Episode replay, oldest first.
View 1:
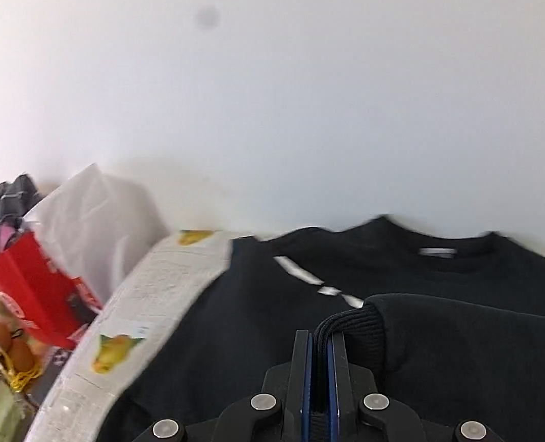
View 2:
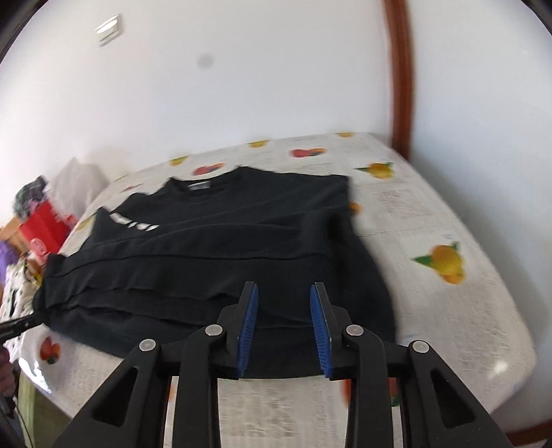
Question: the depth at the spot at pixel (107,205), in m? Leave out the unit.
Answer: 0.484

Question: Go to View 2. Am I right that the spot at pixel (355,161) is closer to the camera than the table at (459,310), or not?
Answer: no

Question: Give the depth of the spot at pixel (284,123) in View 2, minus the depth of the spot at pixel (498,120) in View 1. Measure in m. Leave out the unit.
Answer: 0.281

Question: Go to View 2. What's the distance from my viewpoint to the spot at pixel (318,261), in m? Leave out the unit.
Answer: 0.206

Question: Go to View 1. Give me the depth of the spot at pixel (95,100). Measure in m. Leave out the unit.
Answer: 0.473

